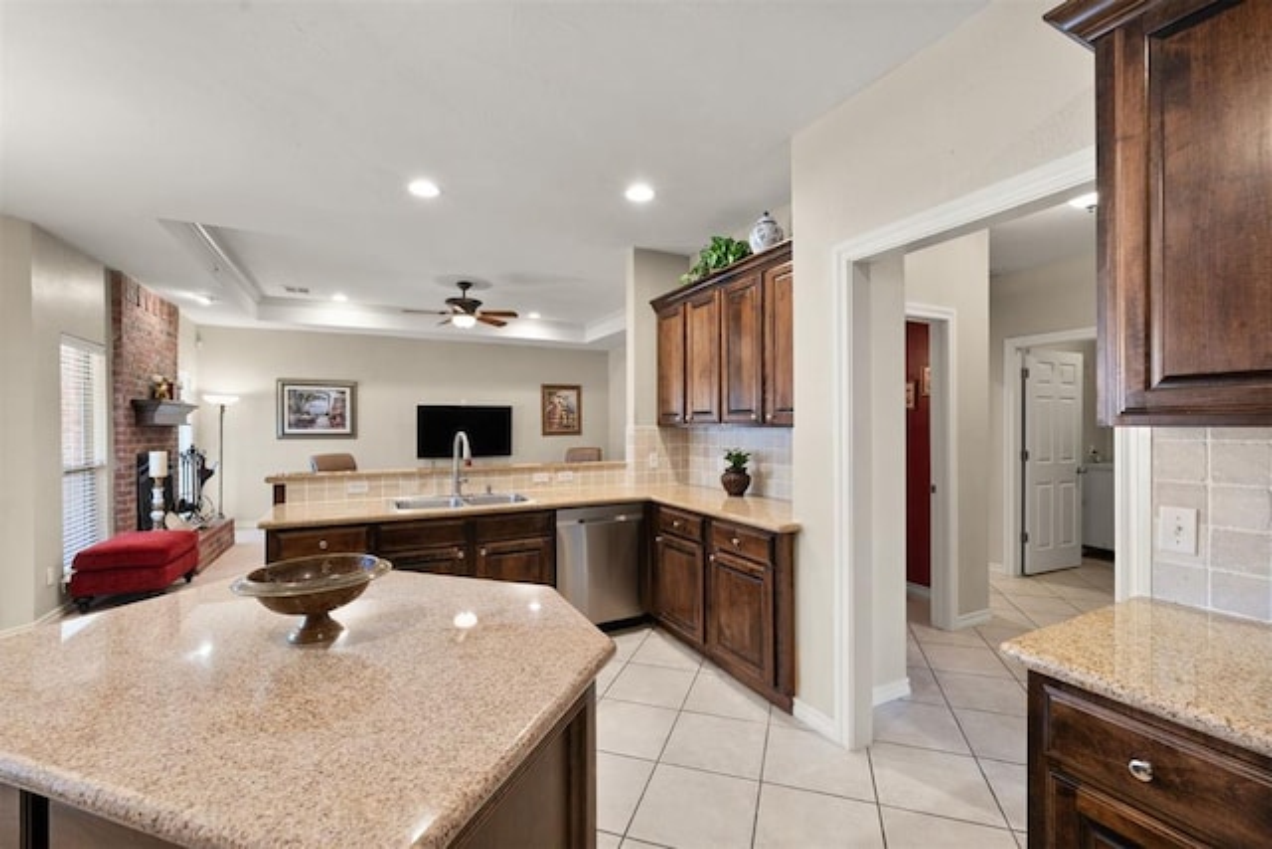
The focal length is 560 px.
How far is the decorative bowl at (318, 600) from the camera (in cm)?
122.2
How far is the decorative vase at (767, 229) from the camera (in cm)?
300.6
